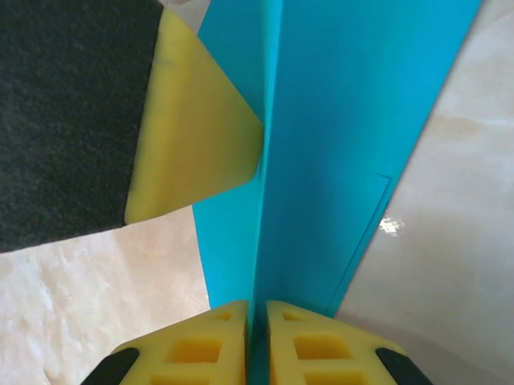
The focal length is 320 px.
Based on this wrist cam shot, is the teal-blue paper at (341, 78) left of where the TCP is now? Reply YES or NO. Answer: NO
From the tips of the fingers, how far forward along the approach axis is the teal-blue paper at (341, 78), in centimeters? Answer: 3.1cm
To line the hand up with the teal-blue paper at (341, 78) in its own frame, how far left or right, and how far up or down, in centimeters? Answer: 2.5cm right, 6.3cm up
